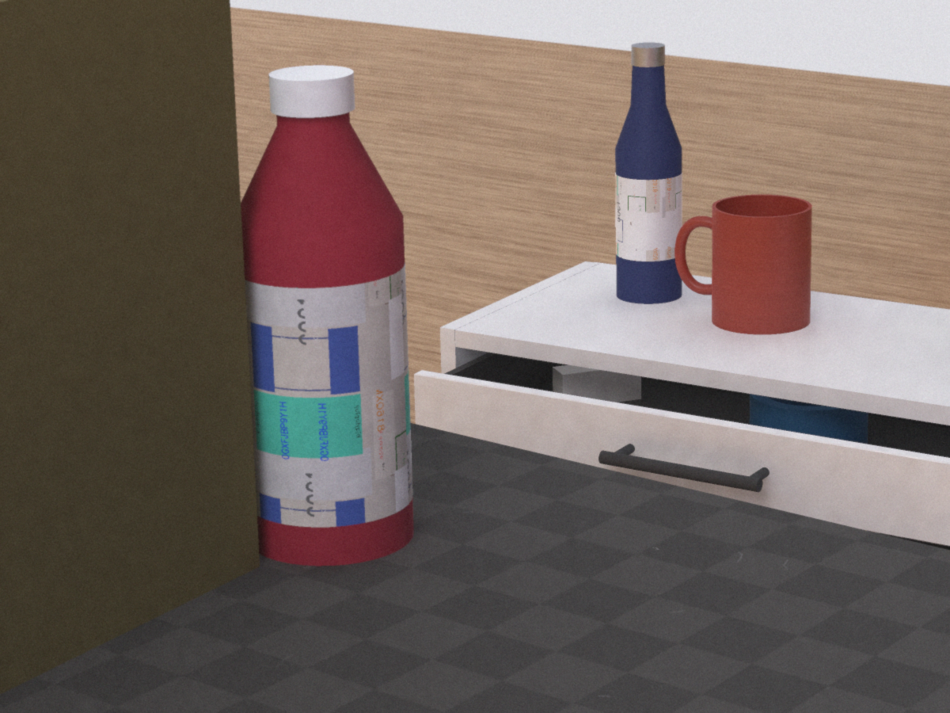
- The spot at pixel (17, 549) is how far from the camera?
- Around 31.4 in.
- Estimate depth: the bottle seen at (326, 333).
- Around 34.5 in.
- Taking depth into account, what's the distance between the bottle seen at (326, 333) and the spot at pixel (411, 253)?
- Around 132.1 in.
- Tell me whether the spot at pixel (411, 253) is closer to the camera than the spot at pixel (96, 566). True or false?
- False.
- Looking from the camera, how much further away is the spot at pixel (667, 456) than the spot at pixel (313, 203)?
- Around 45.0 in.
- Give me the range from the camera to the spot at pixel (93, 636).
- Around 32.8 in.
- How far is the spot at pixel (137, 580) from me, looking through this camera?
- Around 33.4 in.
